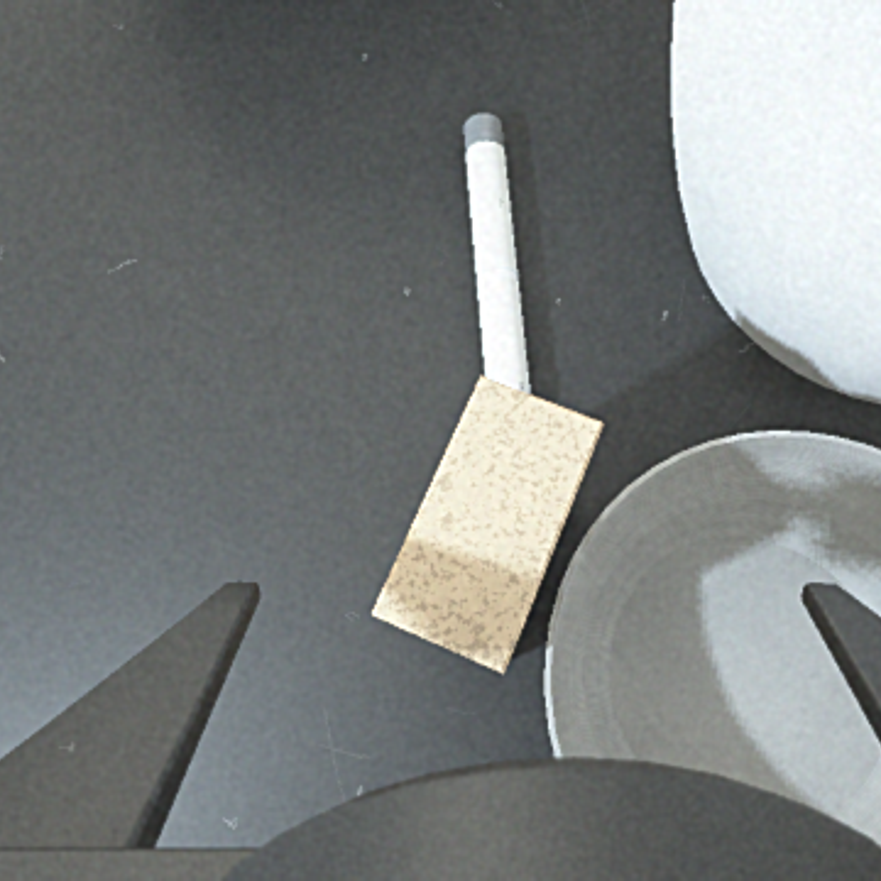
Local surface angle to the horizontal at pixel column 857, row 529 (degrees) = 60 deg
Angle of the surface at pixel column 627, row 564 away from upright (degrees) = 33 deg
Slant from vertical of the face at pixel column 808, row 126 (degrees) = 3 deg
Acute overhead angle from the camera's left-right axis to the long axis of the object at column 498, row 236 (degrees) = 86 deg
